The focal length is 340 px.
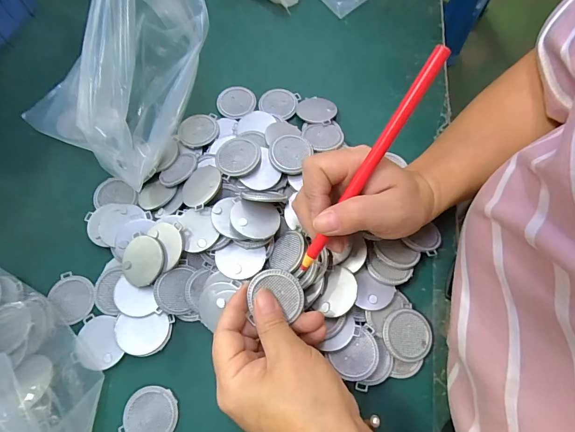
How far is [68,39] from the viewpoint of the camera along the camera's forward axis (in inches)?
15.41

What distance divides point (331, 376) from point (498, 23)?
1.612m

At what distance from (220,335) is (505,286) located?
175mm

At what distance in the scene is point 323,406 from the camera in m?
0.189

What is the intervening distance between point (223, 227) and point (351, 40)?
271 millimetres

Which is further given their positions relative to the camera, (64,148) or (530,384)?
(64,148)

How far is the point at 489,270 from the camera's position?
0.210 m

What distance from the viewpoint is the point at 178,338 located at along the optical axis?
0.288 meters

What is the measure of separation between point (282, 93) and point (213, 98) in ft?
0.242

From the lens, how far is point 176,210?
303 mm

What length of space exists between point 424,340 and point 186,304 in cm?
19.5

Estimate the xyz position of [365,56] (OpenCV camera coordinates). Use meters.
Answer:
(0.087, -0.179, 0.388)

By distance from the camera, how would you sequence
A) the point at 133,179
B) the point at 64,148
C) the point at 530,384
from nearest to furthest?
1. the point at 530,384
2. the point at 133,179
3. the point at 64,148

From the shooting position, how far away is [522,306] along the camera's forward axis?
185 mm

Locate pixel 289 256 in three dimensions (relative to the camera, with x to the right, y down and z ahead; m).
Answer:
(0.001, 0.032, 0.276)

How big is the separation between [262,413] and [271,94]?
0.972 ft

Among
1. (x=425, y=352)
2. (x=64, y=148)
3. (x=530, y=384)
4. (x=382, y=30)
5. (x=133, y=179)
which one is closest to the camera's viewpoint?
(x=530, y=384)

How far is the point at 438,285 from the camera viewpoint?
0.299 metres

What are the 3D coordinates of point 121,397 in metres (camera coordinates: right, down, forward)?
(-0.130, 0.142, 0.270)

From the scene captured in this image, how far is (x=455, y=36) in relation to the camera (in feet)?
3.806

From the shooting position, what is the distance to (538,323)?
175 mm

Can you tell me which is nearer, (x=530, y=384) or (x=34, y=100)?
(x=530, y=384)

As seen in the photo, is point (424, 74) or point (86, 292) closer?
point (424, 74)
